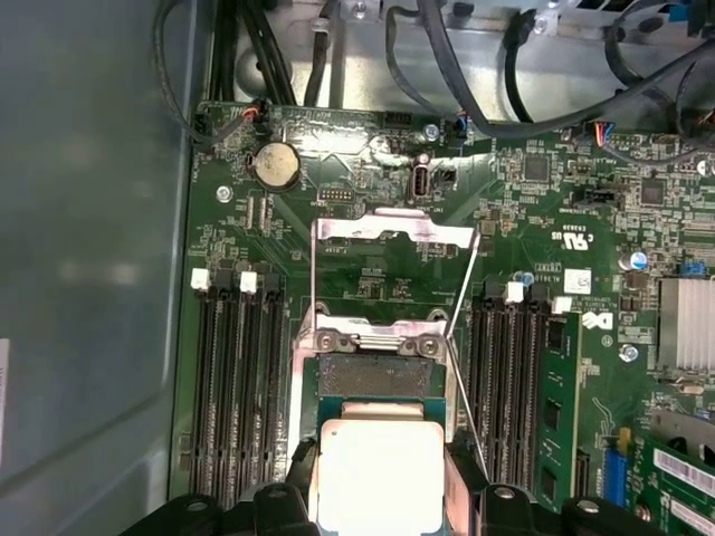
What is the distance between the camera and the green motherboard seen at <536, 247>?
Approx. 21 cm.
Q: distance between the cpu seen at <374, 475> and the green motherboard seen at <536, 247>?
Approx. 13 cm.
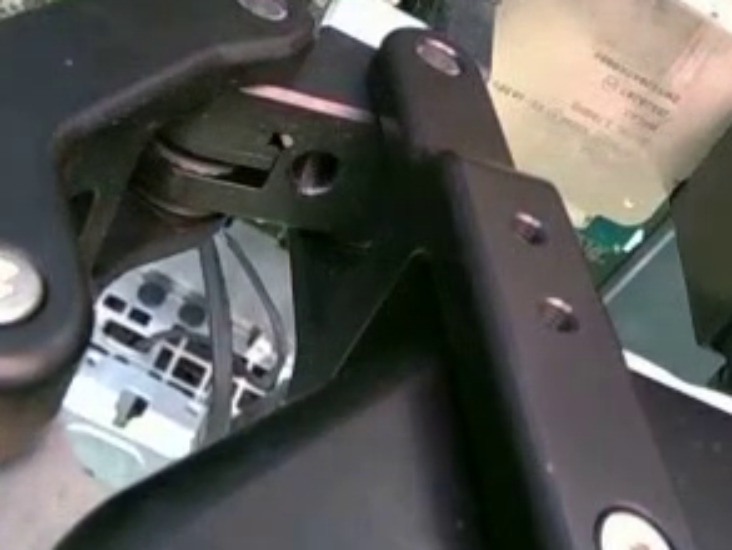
What is the distance between the camera and the surface at <323, 258>?
Approx. 11 cm.
Q: distance between the surface at <518, 268> and the cpu seen at <635, 68>?
Approx. 7 cm.
